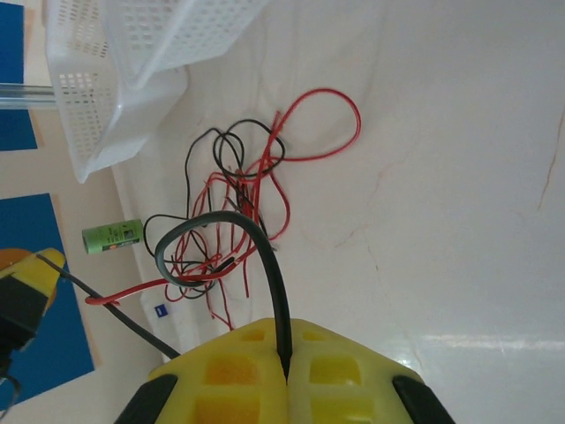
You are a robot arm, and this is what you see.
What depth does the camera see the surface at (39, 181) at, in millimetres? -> Approx. 787 millimetres
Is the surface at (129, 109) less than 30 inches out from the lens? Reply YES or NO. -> YES
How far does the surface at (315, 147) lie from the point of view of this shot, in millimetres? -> Approx. 309 millimetres
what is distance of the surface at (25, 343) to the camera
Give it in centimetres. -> Approx. 30.7 centimetres
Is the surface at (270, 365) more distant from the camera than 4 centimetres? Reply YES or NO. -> YES
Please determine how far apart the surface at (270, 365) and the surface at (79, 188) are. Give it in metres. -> Approx. 0.910 metres
